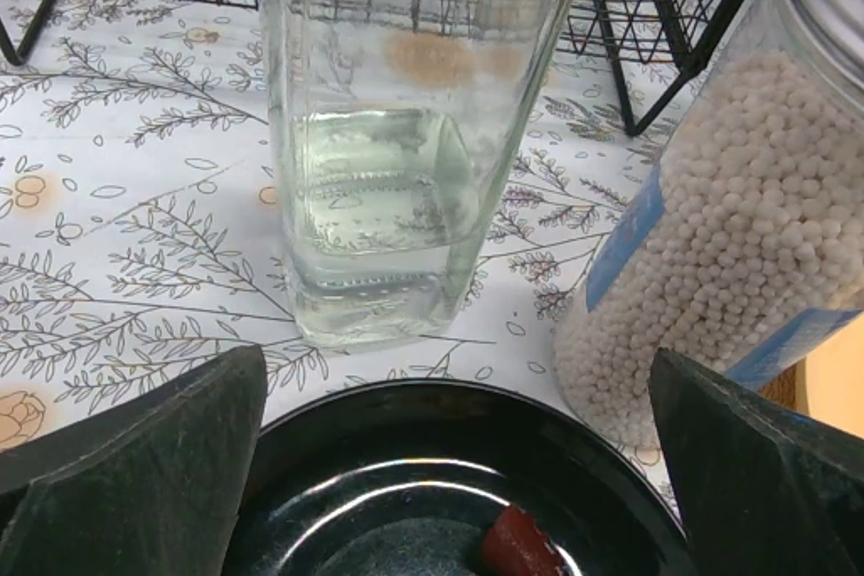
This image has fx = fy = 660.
(1) Should the black dish seen at (361, 548) go down or up in the frame in order to reach the bead jar seen at (782, 196)?
Solution: up
(2) Given that the black dish seen at (361, 548) won't move, must the bead jar seen at (782, 196) go left or right to reach it?
Solution: left
